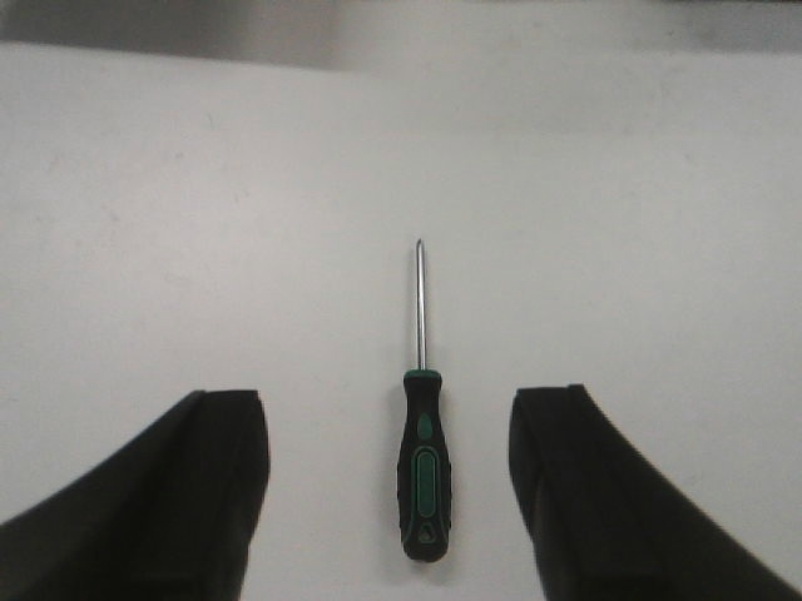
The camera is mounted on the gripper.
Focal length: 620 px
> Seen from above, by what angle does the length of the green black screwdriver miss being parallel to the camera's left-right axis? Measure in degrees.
88
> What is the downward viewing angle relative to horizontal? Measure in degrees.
69
